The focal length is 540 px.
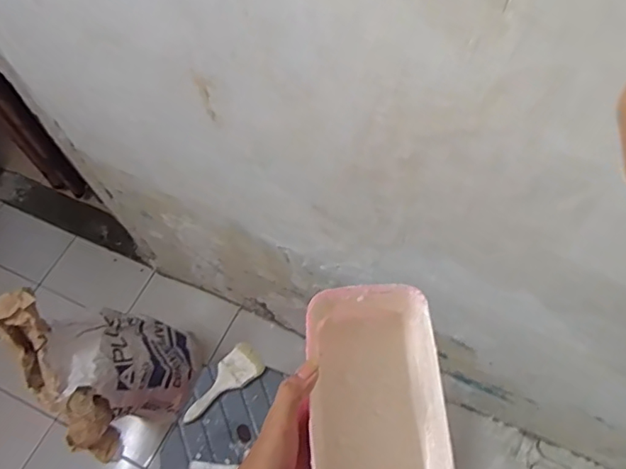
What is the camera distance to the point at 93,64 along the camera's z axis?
0.813 meters

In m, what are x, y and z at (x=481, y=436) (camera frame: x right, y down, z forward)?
(0.453, 0.544, 1.436)

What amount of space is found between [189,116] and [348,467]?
21.10 inches

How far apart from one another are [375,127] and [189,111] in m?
0.298

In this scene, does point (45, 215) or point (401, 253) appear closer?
point (401, 253)

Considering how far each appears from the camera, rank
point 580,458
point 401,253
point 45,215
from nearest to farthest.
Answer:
point 401,253 < point 580,458 < point 45,215

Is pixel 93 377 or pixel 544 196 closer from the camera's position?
pixel 544 196

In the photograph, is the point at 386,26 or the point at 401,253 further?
the point at 401,253

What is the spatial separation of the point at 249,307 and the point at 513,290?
0.898 m

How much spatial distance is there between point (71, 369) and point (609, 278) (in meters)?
0.993

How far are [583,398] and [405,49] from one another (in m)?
0.836

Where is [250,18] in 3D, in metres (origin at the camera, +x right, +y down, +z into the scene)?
(-0.064, -0.224, 0.573)

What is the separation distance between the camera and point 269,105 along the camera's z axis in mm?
689

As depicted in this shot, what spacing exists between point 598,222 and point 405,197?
0.239 metres

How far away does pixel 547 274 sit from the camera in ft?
2.320

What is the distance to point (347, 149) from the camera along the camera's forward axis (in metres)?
0.679

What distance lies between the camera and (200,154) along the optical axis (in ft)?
2.954

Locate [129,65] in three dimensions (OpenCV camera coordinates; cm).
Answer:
(-24.9, -22.9, 75.8)

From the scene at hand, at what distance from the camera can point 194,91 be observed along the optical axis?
0.727 metres

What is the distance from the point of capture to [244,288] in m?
1.455

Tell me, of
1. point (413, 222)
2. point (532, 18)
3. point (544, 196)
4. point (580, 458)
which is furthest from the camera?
point (580, 458)

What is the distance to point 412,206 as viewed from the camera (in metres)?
0.732

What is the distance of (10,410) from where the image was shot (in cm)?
150.4
